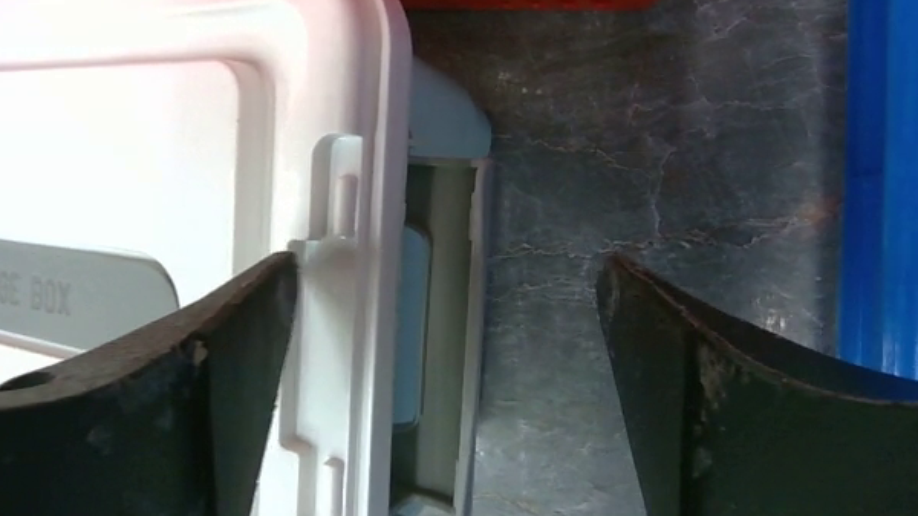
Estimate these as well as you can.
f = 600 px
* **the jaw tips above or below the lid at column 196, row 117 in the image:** below
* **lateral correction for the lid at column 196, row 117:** left
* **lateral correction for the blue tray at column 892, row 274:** right
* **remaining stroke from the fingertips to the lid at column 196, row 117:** 4.3 cm
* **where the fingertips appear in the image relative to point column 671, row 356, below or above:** above
